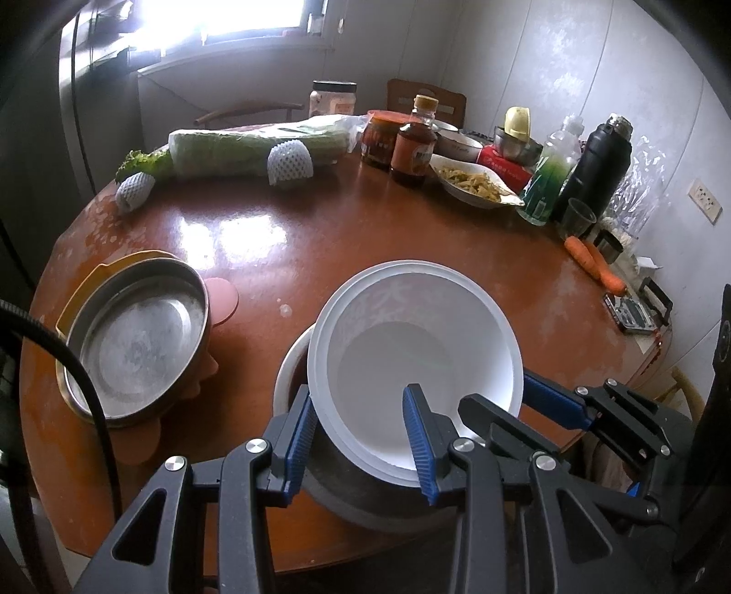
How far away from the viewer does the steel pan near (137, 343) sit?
0.160 meters.
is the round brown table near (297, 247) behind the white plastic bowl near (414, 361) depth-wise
Yes.
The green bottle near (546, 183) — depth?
0.364 meters.
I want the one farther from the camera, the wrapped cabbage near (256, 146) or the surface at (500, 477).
The wrapped cabbage near (256, 146).
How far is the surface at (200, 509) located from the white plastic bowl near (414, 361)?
0.136 meters.
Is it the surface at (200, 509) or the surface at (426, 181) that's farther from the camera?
The surface at (426, 181).
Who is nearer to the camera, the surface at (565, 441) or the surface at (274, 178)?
The surface at (565, 441).
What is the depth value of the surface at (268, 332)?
0.218 meters.
